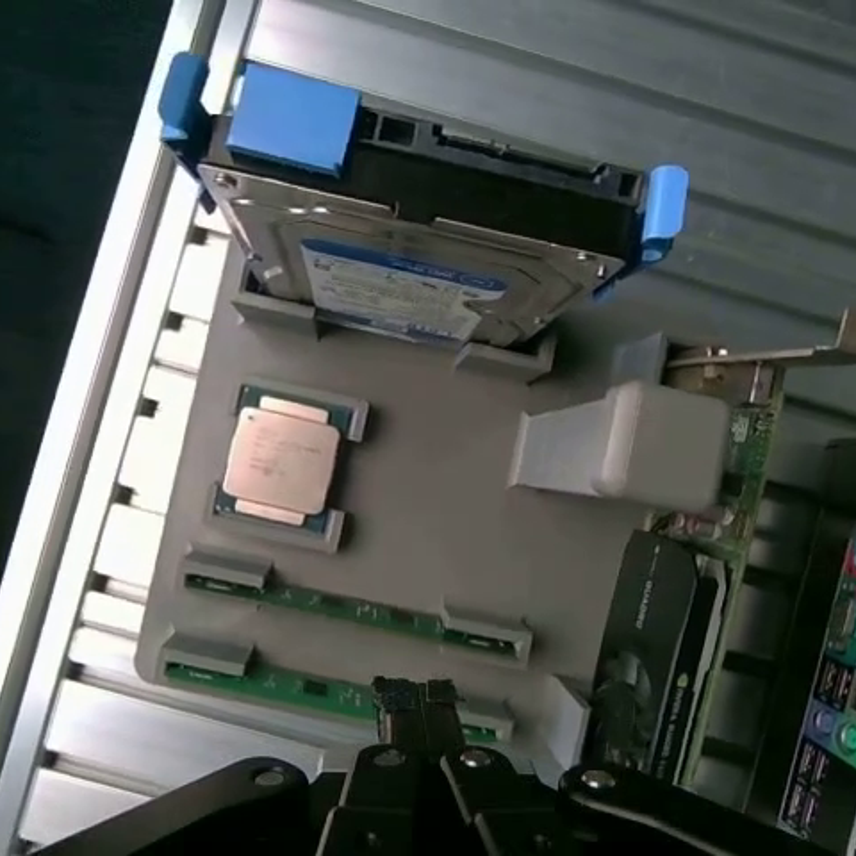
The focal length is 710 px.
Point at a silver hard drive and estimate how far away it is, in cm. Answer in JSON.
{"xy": [411, 268], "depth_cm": 19.5}
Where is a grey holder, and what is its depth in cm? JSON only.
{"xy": [436, 519], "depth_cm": 30.3}
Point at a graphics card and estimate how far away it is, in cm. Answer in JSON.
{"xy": [651, 642], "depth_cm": 24.6}
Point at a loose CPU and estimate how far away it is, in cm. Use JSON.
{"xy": [282, 462], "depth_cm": 28.9}
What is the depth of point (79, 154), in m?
1.169
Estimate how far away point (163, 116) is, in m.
0.148
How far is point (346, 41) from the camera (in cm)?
31.9
